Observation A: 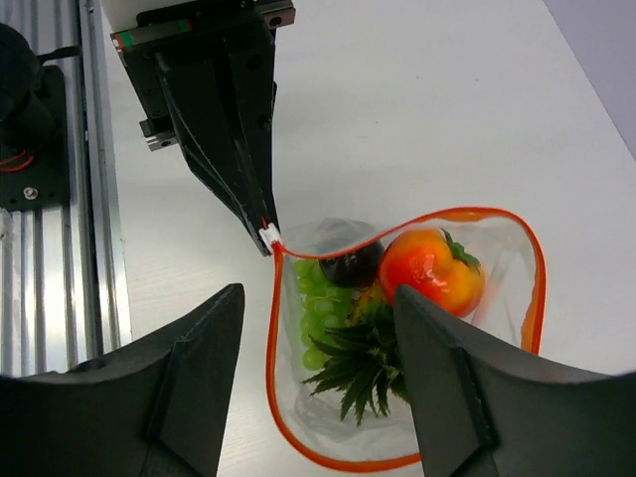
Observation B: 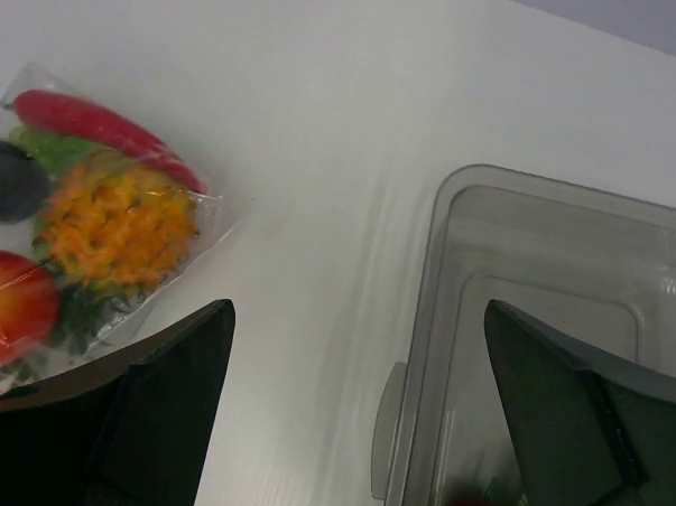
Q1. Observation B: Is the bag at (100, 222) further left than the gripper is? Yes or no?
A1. Yes.

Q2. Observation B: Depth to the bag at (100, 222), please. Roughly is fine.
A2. 29 centimetres.

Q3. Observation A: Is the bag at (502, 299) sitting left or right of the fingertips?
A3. Right.

